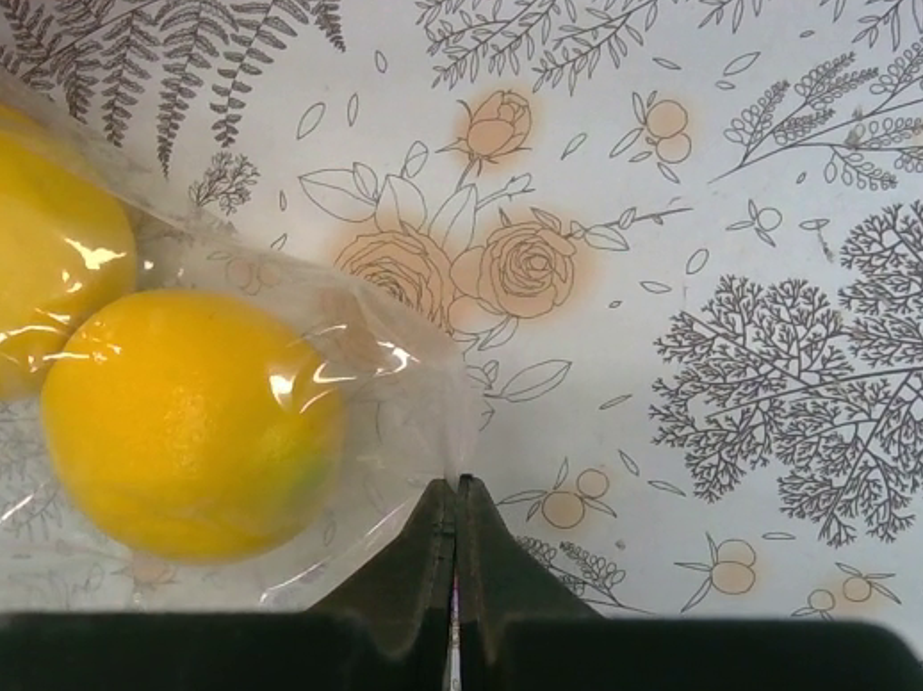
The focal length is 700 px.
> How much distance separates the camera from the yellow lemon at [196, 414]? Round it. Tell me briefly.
Somewhere near 16cm.
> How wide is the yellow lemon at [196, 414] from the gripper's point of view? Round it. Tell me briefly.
Looks like 7cm.
